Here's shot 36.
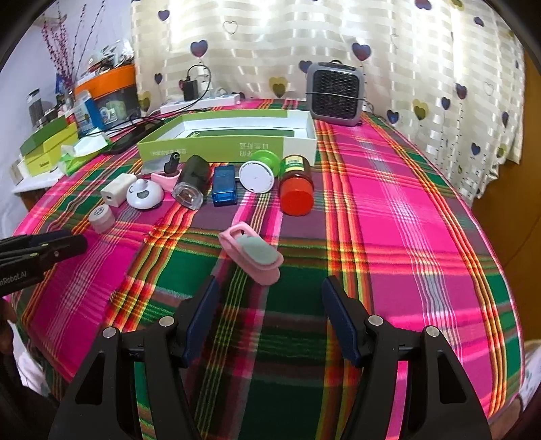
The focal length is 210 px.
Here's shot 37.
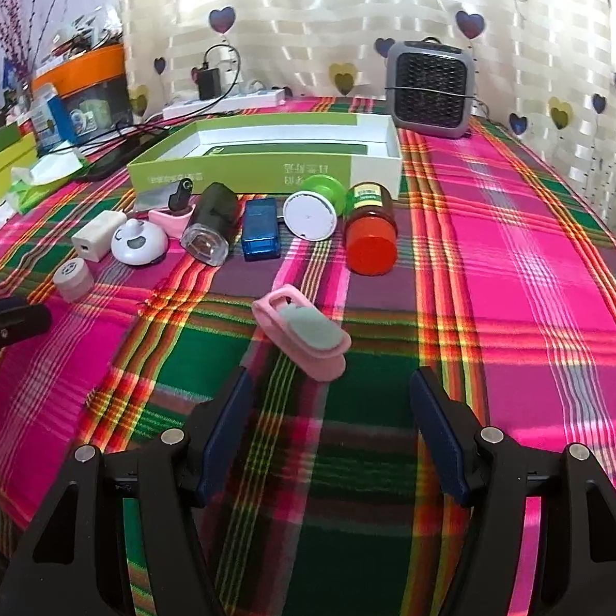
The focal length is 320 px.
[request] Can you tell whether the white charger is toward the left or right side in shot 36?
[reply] left
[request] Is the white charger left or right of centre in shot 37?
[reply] left
